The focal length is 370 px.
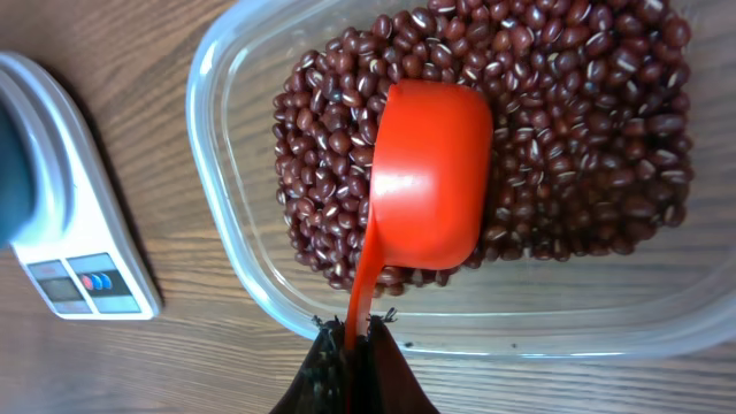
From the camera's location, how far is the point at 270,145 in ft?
0.69

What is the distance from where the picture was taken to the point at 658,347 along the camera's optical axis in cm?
15.2

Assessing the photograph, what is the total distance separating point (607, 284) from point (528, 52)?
0.10 m

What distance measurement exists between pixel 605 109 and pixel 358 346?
0.310 ft

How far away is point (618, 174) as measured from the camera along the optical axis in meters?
0.11

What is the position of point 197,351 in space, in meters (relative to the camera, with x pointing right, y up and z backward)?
(-0.134, -0.117, -0.297)

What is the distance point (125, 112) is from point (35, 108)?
5.6 cm

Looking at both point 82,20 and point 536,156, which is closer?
point 536,156

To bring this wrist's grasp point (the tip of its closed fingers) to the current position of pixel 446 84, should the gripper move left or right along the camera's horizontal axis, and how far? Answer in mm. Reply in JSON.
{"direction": "right", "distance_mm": 26}

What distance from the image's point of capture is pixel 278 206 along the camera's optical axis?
0.716ft

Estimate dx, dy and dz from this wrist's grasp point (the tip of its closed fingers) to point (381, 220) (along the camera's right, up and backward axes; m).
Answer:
(0.005, 0.031, -0.010)

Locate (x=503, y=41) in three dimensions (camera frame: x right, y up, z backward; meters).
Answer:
(0.041, 0.049, -0.111)

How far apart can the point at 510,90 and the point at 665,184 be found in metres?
0.05

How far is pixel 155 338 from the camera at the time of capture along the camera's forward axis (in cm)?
31.8

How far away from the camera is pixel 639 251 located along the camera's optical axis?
0.14 metres

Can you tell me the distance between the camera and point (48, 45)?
269 mm

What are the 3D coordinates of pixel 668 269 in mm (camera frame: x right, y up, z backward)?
(118, -25, -143)

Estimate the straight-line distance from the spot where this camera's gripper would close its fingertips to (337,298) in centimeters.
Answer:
12.6

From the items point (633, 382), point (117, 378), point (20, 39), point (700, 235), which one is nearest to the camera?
point (700, 235)

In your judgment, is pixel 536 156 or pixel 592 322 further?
pixel 592 322

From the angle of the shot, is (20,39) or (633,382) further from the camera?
(20,39)

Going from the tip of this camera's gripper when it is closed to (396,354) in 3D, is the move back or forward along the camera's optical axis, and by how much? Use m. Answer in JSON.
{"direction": "back", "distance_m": 0.021}

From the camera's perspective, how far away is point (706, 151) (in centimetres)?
12.9

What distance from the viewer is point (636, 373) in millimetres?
159

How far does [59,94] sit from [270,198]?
0.576 feet

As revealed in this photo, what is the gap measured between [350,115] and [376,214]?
0.05 metres

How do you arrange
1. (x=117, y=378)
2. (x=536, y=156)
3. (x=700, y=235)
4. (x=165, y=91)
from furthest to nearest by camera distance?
(x=117, y=378) → (x=165, y=91) → (x=700, y=235) → (x=536, y=156)
